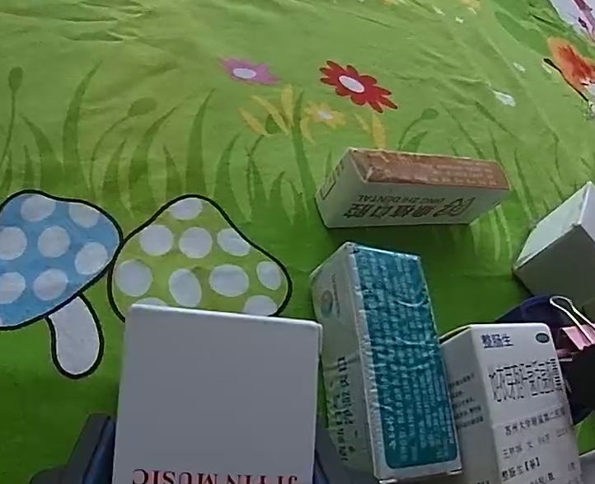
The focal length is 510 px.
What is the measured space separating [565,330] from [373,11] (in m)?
0.23

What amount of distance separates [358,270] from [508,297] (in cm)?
10.3

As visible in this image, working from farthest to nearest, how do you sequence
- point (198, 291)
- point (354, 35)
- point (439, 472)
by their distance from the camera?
point (354, 35)
point (198, 291)
point (439, 472)

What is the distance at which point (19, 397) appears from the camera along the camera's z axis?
117 millimetres

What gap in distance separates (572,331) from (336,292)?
0.09 meters

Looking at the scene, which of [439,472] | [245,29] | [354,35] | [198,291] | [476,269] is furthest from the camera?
[354,35]

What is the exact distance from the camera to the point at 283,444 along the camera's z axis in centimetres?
9.5

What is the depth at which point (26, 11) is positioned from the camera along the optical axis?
0.655ft

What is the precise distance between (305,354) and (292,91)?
0.15m

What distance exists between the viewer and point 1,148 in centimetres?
15.7

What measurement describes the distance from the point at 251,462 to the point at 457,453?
71 mm

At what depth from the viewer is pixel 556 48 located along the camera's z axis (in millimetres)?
440

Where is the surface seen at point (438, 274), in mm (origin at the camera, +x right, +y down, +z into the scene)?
(58, 12, 203)

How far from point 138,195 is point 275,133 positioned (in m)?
0.07

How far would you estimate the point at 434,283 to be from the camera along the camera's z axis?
199 mm

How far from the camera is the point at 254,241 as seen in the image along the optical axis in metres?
0.17

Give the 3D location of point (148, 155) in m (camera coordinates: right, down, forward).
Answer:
(-0.053, -0.032, 0.178)

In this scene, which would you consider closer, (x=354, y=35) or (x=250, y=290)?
(x=250, y=290)

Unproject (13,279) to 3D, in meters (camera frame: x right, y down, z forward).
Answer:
(-0.084, 0.010, 0.134)

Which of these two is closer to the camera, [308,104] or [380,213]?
[380,213]

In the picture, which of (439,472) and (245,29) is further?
(245,29)

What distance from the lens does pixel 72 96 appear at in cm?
18.0

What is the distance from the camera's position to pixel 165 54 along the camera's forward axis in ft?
0.69
